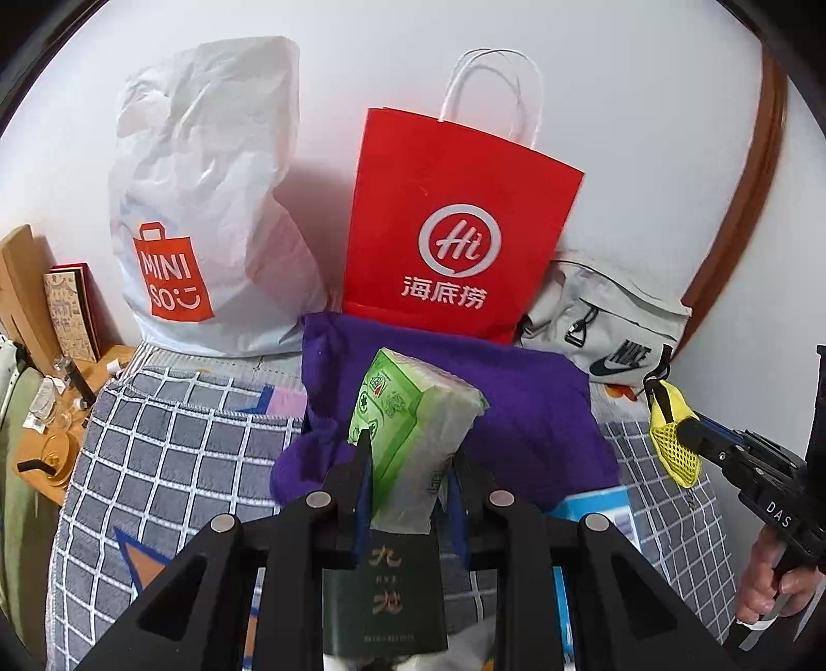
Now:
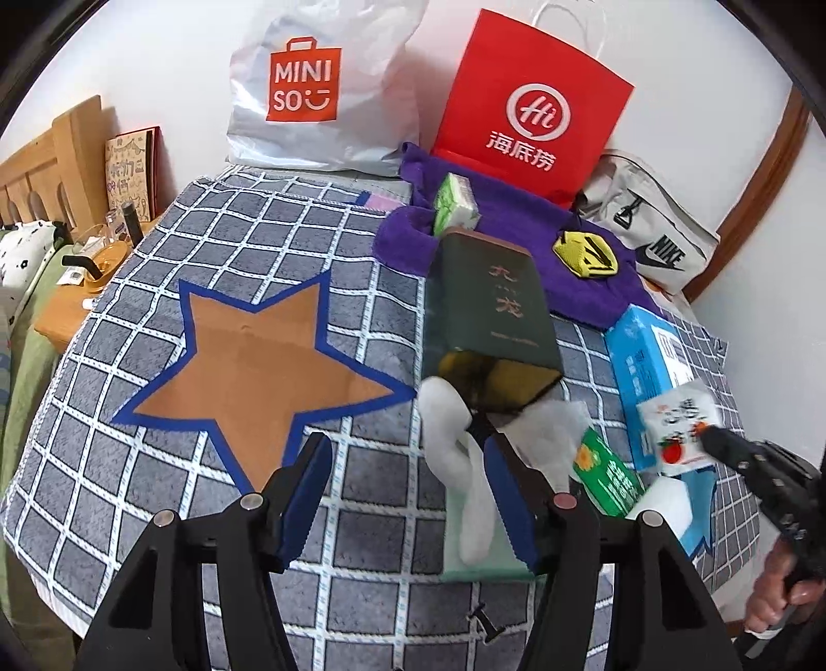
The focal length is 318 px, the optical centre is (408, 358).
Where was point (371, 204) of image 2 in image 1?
[273, 407]
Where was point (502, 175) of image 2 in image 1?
[423, 324]
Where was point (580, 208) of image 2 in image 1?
[525, 329]
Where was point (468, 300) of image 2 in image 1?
[344, 605]
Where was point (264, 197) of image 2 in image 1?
[168, 412]
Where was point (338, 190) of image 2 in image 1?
[239, 391]
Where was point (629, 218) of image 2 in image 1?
[582, 334]
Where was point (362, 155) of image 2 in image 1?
[257, 342]
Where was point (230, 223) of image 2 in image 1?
[142, 449]
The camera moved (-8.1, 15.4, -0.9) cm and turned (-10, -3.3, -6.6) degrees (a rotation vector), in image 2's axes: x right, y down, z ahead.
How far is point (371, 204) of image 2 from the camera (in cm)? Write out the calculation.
Same point in image 1: (273, 407)
Lens distortion: too large to triangulate
Depth ≈ 32.4 cm
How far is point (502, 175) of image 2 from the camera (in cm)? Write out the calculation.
Same point in image 1: (423, 324)
Lens distortion: too large to triangulate
Depth ≈ 38.2 cm
